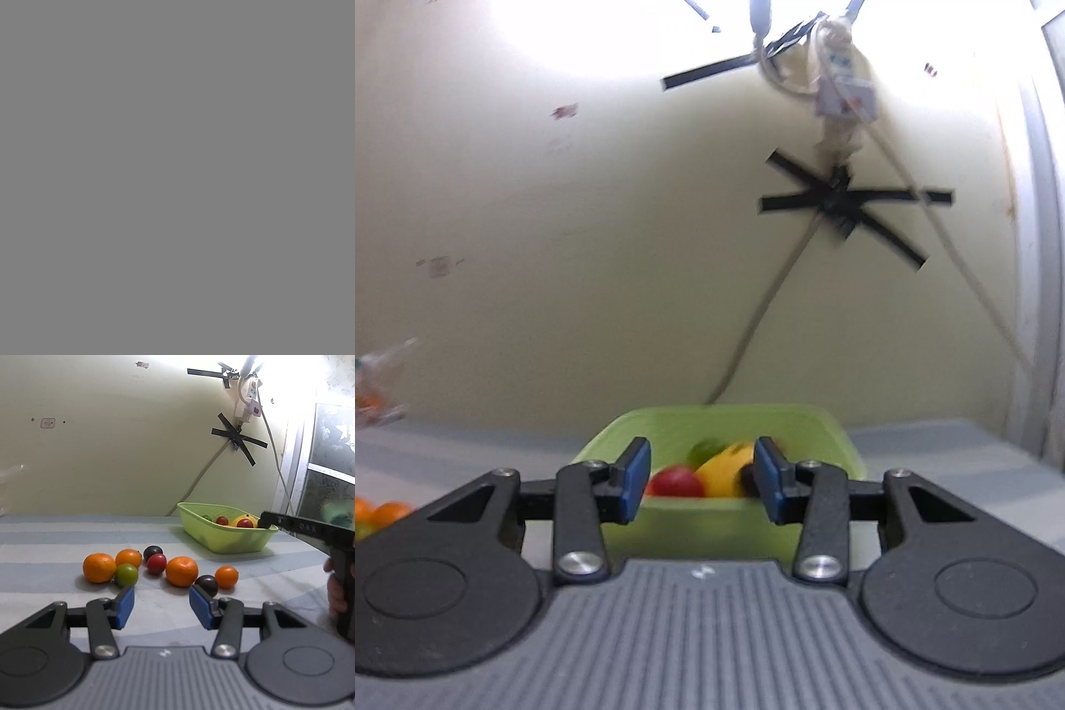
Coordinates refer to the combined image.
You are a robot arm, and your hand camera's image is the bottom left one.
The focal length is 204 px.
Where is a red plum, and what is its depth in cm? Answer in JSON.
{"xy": [156, 564], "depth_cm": 24.3}
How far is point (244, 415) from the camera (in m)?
0.455
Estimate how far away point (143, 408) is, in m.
0.401
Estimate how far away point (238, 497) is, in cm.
61.7
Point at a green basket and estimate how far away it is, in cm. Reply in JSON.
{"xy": [231, 542], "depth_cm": 32.4}
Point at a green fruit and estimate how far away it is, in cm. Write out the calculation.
Pixel: (127, 575)
Endpoints: (113, 577), (138, 573)
Size in pixels = sqrt((138 - 113)^2 + (577 - 573)^2) = 25 px
Physical size ≈ 2.7 cm
Distance = focal length * physical size / size in pixels = 204 * 2.7 / 25 = 22.0 cm
